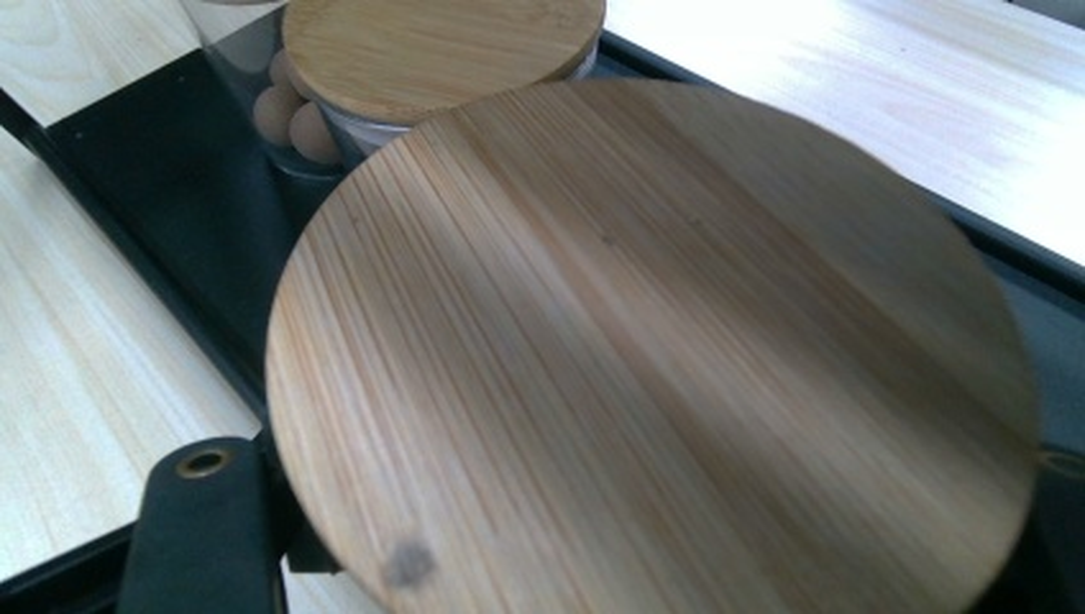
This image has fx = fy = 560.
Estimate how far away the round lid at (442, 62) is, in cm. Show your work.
Actual size ≈ 5.5 cm
Endpoints: (295, 62), (579, 62)
Size in pixels = 579 − 295 = 284 px
Depth = focal length × actual size / size in pixels = 560 × 5.5 / 284 = 10.8 cm
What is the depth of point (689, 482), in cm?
5.4
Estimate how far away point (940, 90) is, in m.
0.24
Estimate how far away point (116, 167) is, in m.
0.22
